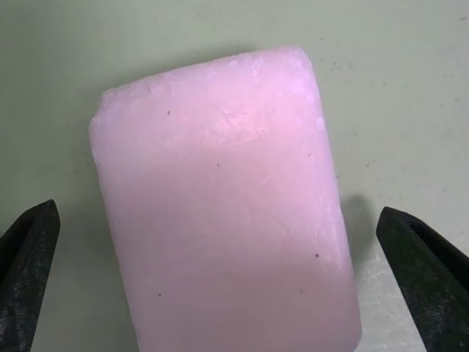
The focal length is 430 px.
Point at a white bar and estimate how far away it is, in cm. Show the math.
Location: (222, 220)
Endpoints: (115, 251), (338, 198)
Span in pixels = sqrt((338 - 115)^2 + (251 - 198)^2) = 229 px
Real span ≈ 5.8 cm
Depth = focal length * real span / span in pixels = 430 * 5.8 / 229 = 10.9 cm
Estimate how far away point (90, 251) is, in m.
0.138
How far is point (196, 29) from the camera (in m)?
0.130
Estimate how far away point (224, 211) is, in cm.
10.7
